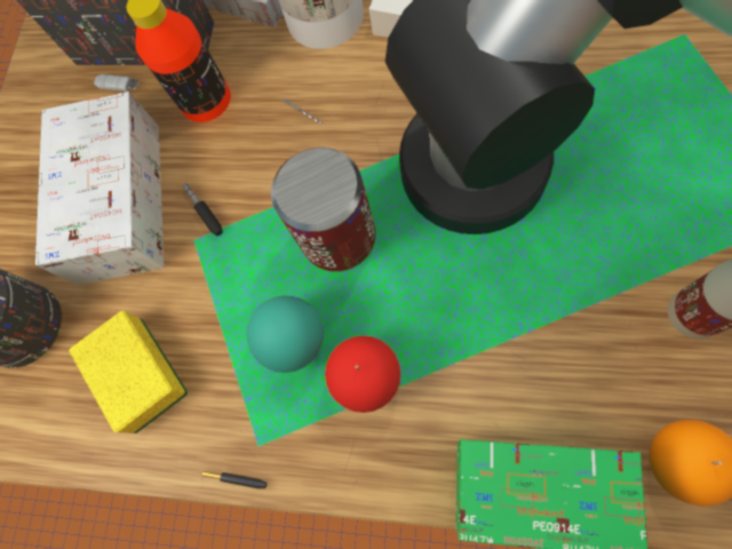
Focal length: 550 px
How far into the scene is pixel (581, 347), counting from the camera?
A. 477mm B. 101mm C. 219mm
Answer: A.
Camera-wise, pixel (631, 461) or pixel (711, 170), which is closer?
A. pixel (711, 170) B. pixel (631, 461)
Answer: B.
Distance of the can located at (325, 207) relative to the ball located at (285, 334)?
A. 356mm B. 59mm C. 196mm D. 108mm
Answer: D.
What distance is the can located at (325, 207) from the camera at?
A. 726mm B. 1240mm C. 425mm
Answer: C.
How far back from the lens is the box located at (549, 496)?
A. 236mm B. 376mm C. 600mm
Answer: B.
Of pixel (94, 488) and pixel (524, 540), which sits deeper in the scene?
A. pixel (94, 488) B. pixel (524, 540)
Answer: A.
